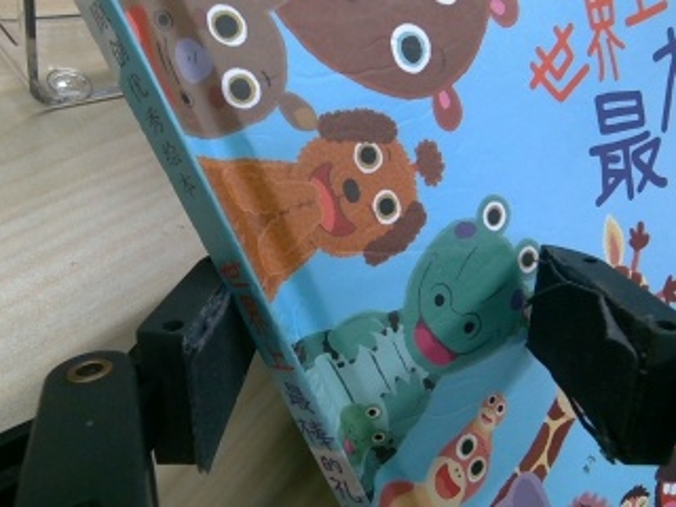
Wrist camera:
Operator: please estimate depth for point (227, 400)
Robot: Measured from the camera, point (227, 400) is 7.9 centimetres away.
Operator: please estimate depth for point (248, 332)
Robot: Measured from the camera, point (248, 332) is 8.7 centimetres away.
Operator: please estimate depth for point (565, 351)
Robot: Measured from the camera, point (565, 351) is 8.4 centimetres away.
